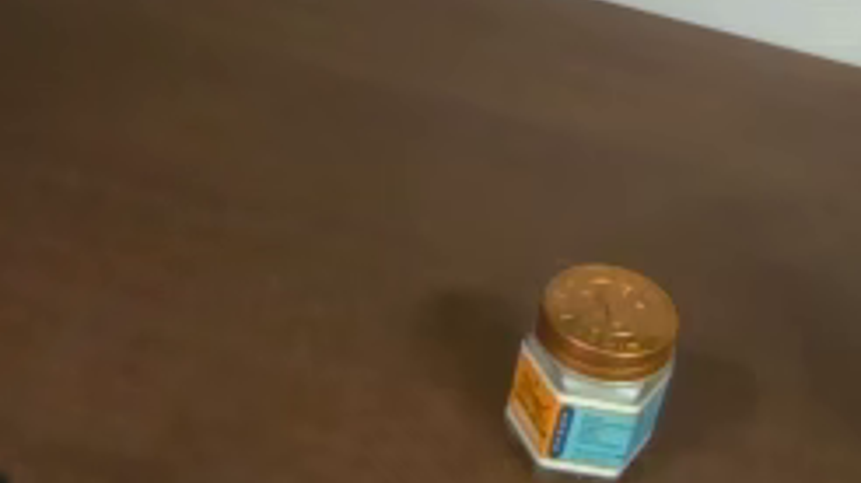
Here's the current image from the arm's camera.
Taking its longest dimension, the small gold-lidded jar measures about 60mm.
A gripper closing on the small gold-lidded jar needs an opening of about 42mm.
